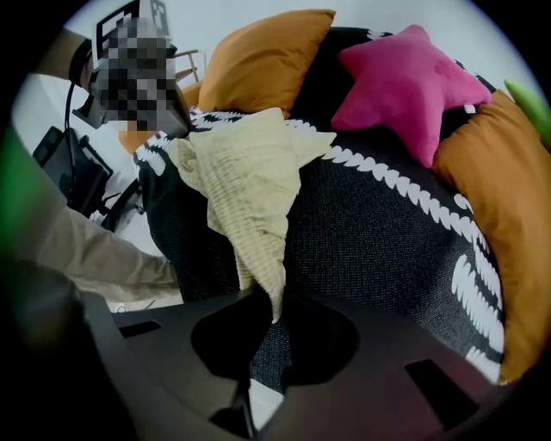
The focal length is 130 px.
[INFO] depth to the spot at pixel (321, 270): 4.2 in.
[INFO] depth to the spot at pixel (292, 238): 4.9 in.
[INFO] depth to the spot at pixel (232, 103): 11.7 in.
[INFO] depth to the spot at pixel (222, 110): 14.0 in.
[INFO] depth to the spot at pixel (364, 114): 7.6 in.
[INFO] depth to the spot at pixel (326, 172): 6.4 in.
